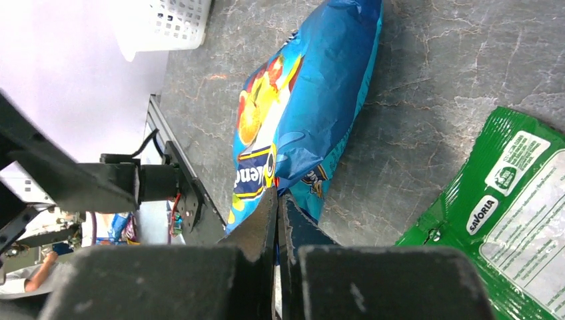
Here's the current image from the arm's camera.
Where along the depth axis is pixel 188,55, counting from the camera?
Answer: 0.504 m.
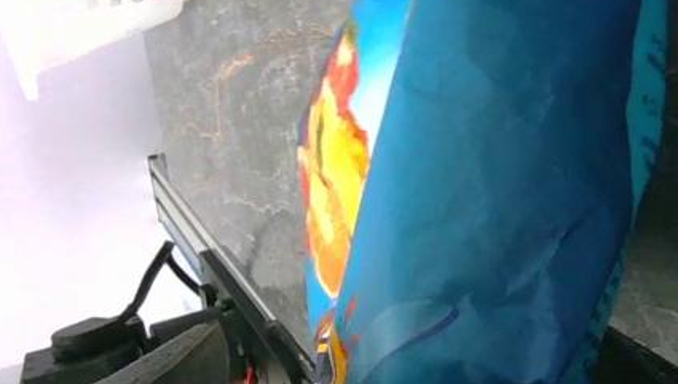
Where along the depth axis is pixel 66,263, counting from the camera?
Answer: 0.761 m.
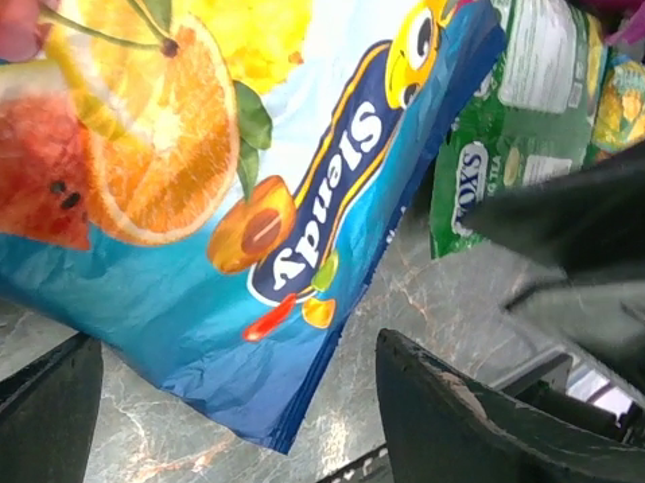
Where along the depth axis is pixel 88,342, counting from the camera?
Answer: 0.130 m.
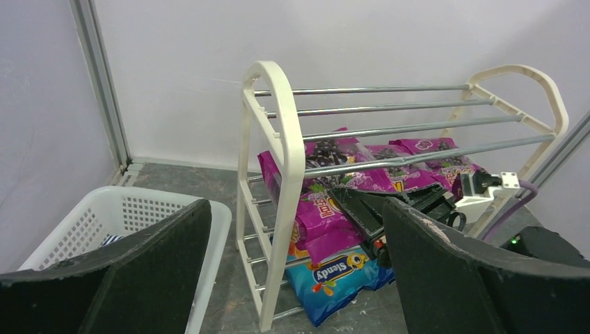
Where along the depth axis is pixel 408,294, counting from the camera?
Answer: 0.114 m.
